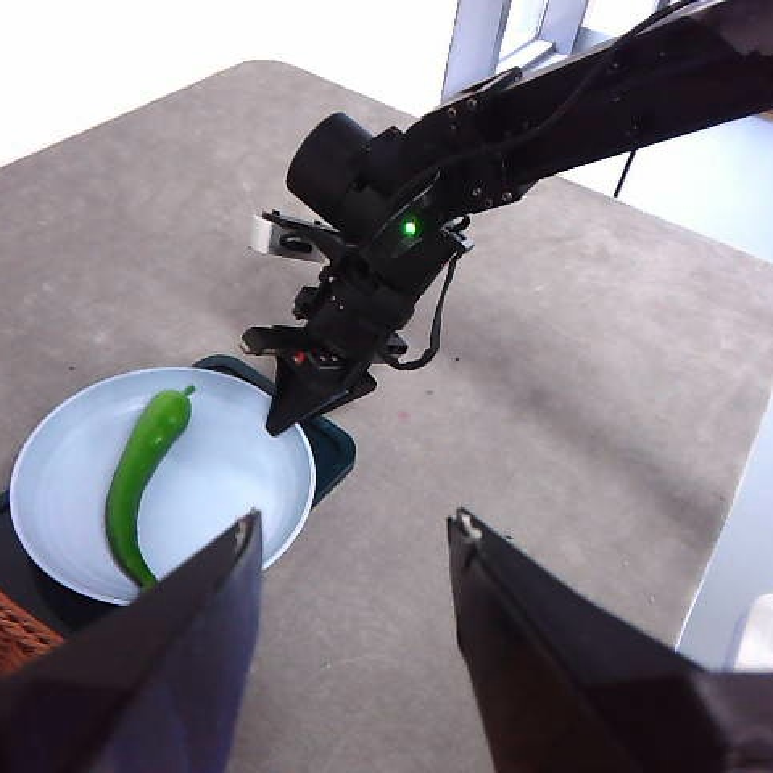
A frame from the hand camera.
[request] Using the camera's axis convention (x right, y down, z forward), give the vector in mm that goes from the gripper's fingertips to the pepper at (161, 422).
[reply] (-149, 0, 422)
